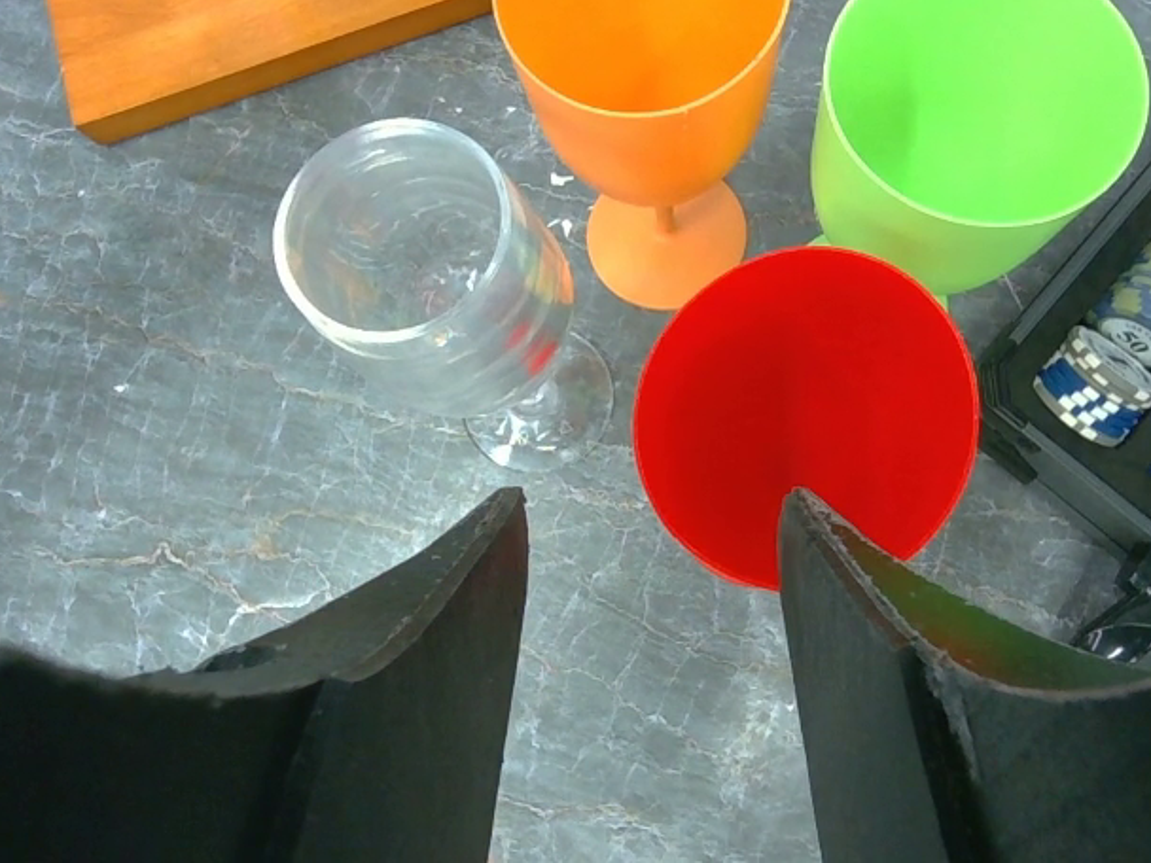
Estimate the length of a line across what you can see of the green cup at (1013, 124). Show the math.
Actual size ≈ 8.3 cm
Endpoints: (818, 124), (1146, 124)
Apparent size = 1146 − 818 = 328 px
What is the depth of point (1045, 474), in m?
0.32
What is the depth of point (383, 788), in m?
0.07
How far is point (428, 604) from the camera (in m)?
0.09
